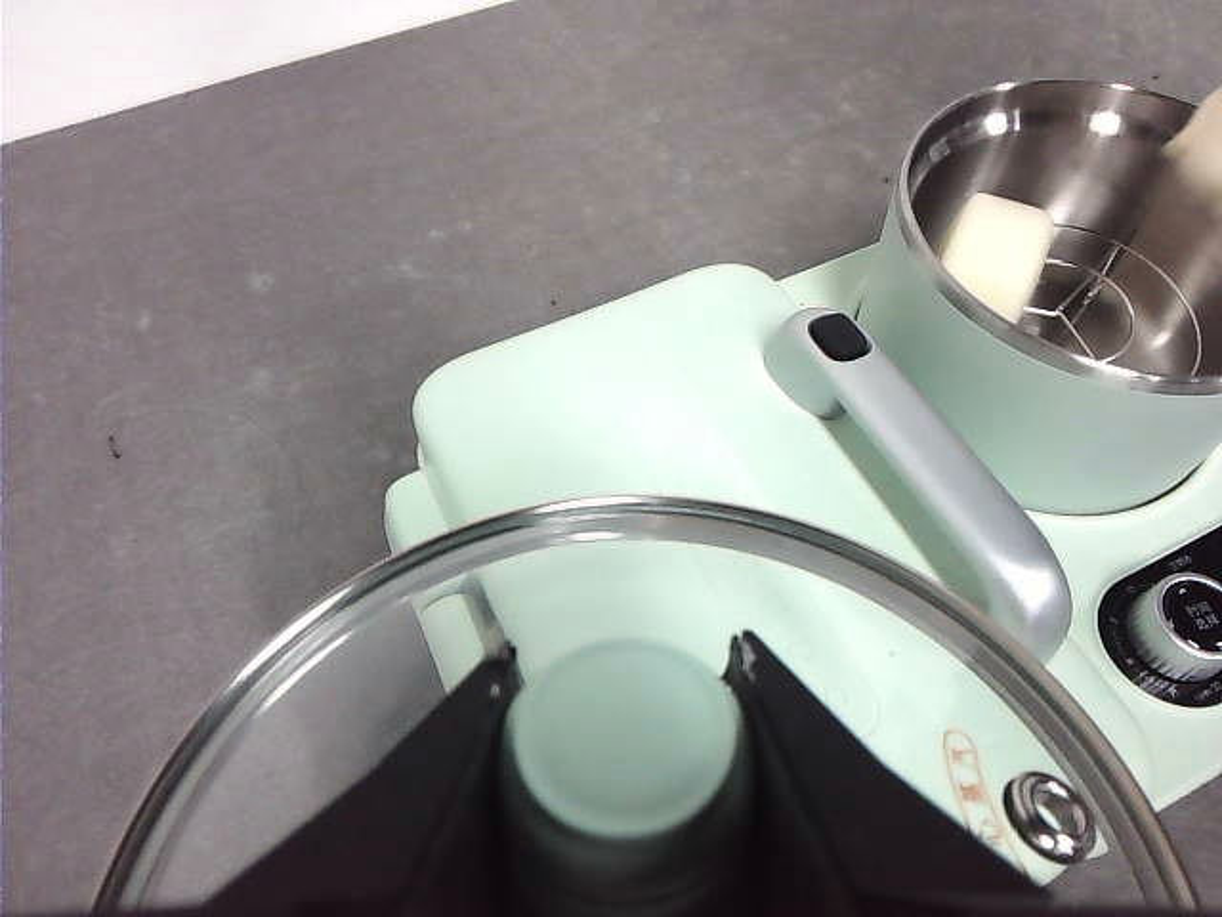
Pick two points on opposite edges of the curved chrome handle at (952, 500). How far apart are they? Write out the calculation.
Real size ≈ 13.5 cm
Endpoints: (787, 321), (1068, 626)
Apparent size = sqrt((1068 - 787)^2 + (626 - 321)^2) = 415 px
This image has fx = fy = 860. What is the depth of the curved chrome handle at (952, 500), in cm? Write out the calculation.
Distance = focal length * real size / apparent size = 860 * 13.5 / 415 = 28.0 cm
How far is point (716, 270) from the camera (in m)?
0.371
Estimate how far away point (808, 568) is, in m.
0.168
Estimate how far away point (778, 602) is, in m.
0.223
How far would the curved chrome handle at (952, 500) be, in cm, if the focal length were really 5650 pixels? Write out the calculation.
Distance = focal length * real size / apparent size = 5650 * 13.5 / 415 = 183.8 cm
